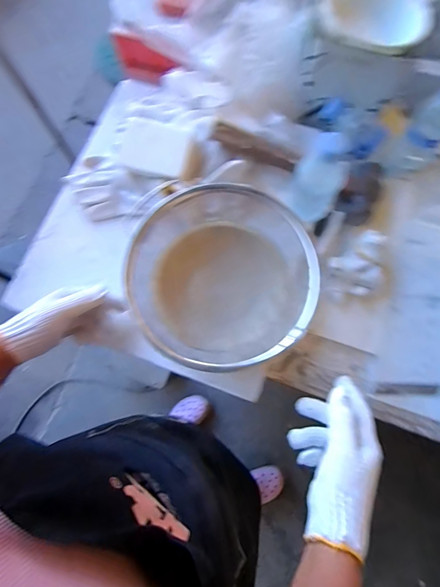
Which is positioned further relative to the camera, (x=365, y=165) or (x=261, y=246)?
(x=365, y=165)

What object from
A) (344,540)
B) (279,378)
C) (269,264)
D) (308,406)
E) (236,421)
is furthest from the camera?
(236,421)

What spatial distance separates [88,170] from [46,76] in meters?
1.48

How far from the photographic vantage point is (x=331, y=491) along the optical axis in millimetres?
337

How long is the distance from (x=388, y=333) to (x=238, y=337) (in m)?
0.26

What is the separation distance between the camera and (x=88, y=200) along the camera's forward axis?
22.20 inches

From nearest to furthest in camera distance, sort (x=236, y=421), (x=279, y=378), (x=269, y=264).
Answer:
(x=269, y=264) → (x=279, y=378) → (x=236, y=421)

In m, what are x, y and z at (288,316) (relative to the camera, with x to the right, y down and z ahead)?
(0.090, 0.030, 0.448)

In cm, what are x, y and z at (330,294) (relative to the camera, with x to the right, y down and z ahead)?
(17.6, 0.1, 54.2)

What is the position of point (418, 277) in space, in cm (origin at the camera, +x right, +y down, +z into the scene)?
(33.4, -2.7, 56.7)

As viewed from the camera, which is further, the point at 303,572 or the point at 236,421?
the point at 236,421

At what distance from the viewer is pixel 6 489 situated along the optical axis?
0.705ft

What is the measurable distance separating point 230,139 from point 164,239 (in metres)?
0.19

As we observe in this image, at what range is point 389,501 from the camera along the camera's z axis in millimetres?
1294

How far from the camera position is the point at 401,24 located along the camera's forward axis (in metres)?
0.56

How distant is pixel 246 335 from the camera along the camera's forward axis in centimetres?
45.7

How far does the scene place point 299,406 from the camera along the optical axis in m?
0.43

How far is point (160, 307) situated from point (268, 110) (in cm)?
39.3

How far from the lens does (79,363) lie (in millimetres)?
1417

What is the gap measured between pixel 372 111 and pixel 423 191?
169 mm

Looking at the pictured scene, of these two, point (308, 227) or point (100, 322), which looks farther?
point (308, 227)

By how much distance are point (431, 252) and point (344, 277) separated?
17.6cm

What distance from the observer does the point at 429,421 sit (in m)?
0.52
